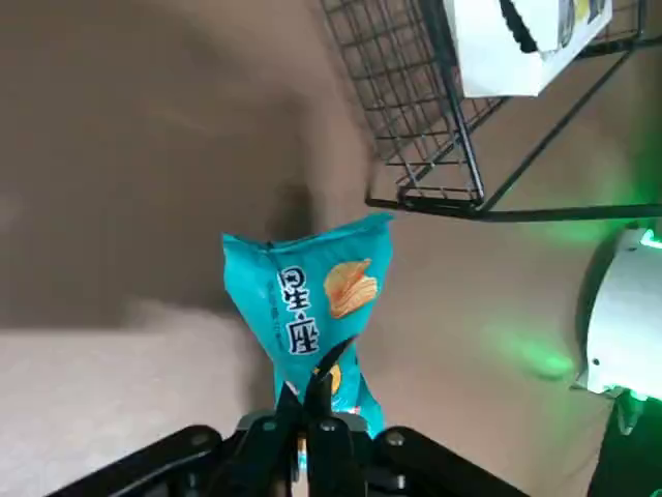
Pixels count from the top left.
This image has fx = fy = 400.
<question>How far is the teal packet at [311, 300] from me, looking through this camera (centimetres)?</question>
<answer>About 12.9 centimetres</answer>
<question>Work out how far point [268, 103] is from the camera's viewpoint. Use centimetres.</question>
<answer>About 15.9 centimetres</answer>
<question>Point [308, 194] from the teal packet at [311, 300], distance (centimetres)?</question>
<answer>About 6.5 centimetres</answer>
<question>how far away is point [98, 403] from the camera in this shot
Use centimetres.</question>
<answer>About 14.2 centimetres</answer>
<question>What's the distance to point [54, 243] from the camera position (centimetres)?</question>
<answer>About 12.5 centimetres</answer>
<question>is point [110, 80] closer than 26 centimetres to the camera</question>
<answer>Yes</answer>
